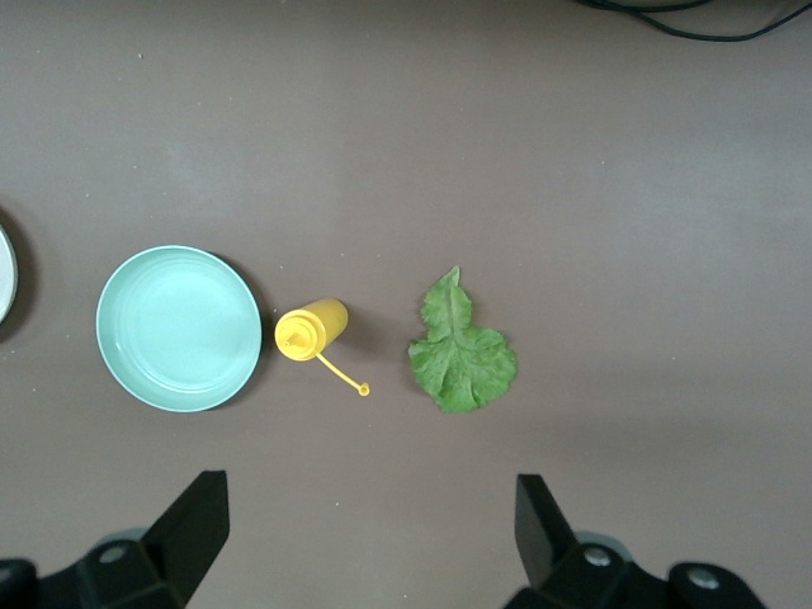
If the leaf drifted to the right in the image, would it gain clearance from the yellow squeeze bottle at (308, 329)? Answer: yes
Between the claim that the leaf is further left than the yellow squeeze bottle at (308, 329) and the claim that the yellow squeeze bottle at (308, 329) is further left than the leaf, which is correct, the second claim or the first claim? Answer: the second claim
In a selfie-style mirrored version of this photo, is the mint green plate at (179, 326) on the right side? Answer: yes
